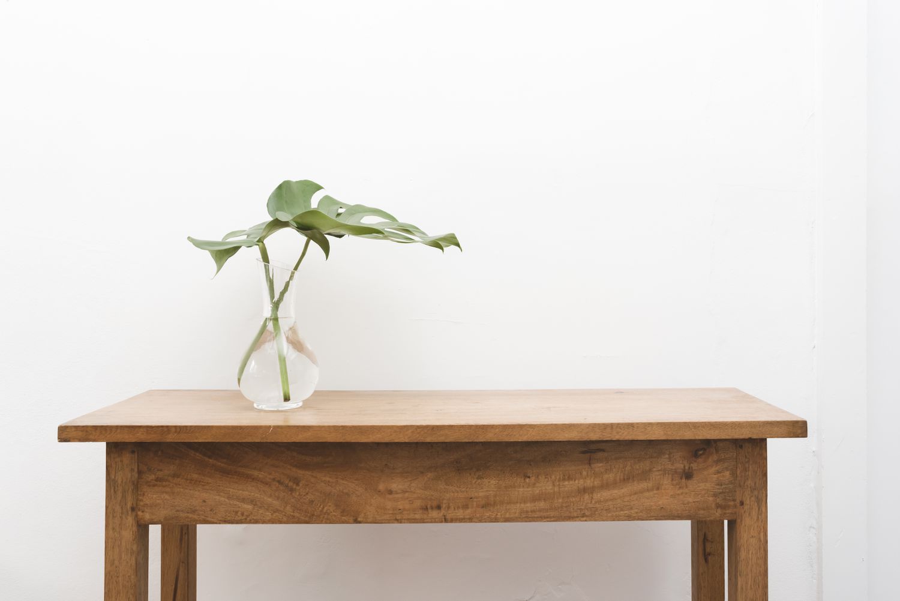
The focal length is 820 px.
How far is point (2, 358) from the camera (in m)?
1.658
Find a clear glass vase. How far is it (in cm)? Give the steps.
Position in the image: (277, 348)
Edges: (277, 265), (277, 409)
Apparent span = 409 − 265 = 144 px
Real span ≈ 23.9 cm
Distance = focal length × real span / apparent span = 820 × 23.9 / 144 = 136.1 cm
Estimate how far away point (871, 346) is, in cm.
166.9
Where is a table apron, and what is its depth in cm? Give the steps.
Position in the image: (431, 480)
Edges: (138, 485), (732, 480)
Apparent span = √((732 − 138)² + (485 − 480)²) = 594 px
Real span ≈ 90.1 cm
Distance = focal length × real span / apparent span = 820 × 90.1 / 594 = 124.4 cm
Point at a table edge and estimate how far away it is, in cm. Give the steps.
Position in the image: (440, 434)
Edges: (57, 434), (807, 434)
Apparent span = 807 − 57 = 750 px
Real span ≈ 110.9 cm
Distance = focal length × real span / apparent span = 820 × 110.9 / 750 = 121.3 cm
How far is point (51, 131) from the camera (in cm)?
167.3
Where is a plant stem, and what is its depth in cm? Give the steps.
Position in the image: (275, 321)
Edges: (264, 245), (284, 400)
Apparent span = √((284 − 264)² + (400 − 245)²) = 156 px
Real span ≈ 25.9 cm
Distance = focal length × real span / apparent span = 820 × 25.9 / 156 = 136.1 cm
